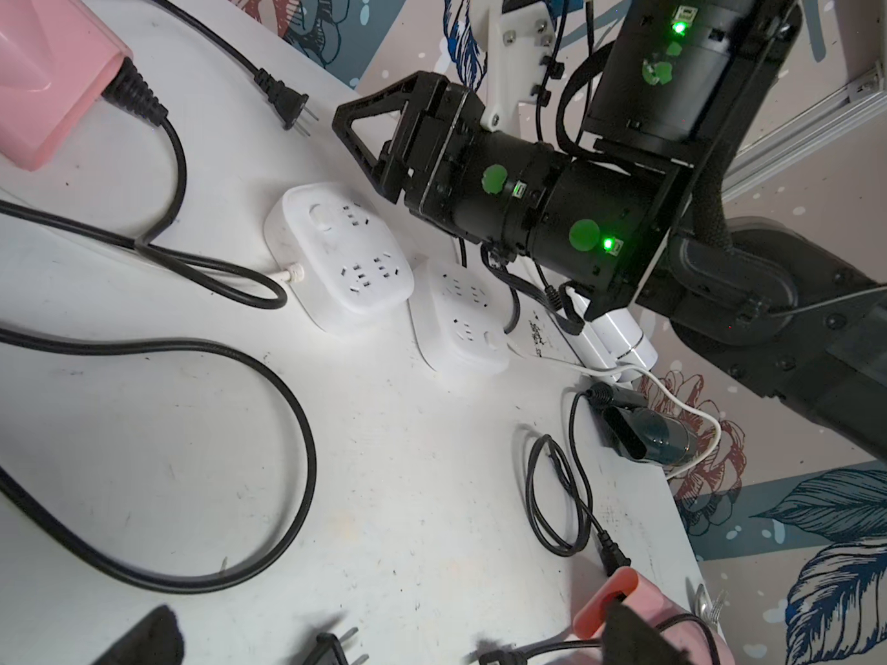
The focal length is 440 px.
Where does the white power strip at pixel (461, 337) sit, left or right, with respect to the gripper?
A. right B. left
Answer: A.
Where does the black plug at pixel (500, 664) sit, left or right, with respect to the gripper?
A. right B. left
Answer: A.
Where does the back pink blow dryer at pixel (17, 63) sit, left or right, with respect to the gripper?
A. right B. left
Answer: B.
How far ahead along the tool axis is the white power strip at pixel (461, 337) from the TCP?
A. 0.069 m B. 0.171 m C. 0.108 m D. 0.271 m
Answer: D.
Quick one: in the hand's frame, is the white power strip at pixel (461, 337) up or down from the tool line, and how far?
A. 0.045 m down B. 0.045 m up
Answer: A.
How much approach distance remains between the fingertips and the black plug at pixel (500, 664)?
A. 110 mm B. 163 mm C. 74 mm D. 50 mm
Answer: A.
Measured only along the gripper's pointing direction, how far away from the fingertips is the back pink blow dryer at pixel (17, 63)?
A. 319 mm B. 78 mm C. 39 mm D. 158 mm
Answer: D.
